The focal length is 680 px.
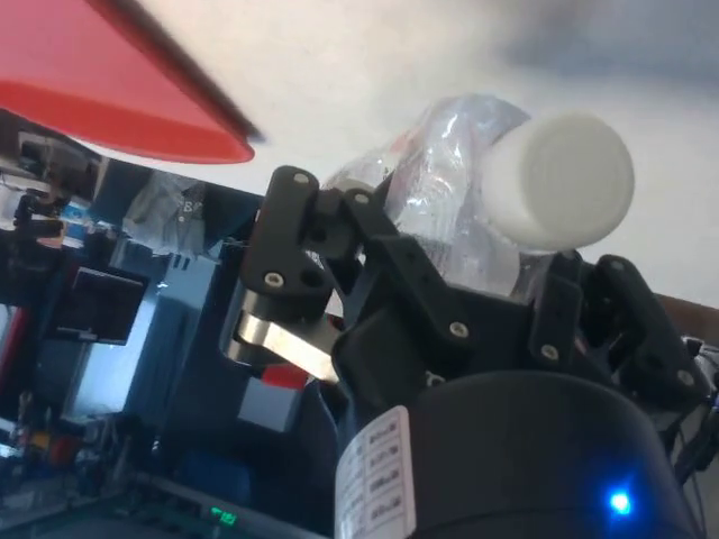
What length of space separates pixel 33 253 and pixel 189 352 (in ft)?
9.356

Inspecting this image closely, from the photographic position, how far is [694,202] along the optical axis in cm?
38.1

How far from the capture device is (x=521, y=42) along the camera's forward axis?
0.848 feet

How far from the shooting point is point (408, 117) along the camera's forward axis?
0.375 meters

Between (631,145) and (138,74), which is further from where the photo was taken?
(138,74)

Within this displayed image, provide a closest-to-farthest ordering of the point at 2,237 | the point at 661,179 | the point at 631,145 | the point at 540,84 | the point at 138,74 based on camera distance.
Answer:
the point at 540,84, the point at 631,145, the point at 661,179, the point at 138,74, the point at 2,237

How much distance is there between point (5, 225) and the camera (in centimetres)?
209.8

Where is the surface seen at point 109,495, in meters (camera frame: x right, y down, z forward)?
(-1.484, 1.264, 4.056)

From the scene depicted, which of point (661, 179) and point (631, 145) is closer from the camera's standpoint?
point (631, 145)

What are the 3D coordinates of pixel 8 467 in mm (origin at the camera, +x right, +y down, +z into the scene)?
(-1628, 860, 3176)

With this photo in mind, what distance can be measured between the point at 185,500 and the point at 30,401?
1.680 metres

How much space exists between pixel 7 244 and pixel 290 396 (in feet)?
10.349

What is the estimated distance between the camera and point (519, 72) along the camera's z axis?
285mm

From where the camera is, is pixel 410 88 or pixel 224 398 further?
pixel 224 398

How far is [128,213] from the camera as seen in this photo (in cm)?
204.5

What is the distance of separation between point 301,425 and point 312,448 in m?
0.187

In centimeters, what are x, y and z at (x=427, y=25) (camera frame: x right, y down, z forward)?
(2.6, -9.9, 26.7)

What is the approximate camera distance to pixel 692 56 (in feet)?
0.772

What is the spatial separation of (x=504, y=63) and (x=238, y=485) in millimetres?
4852

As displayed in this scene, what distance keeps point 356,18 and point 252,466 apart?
4.985 metres

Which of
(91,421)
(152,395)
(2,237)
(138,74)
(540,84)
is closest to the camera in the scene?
(540,84)

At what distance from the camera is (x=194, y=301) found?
5.015m

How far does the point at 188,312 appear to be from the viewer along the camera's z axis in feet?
16.447
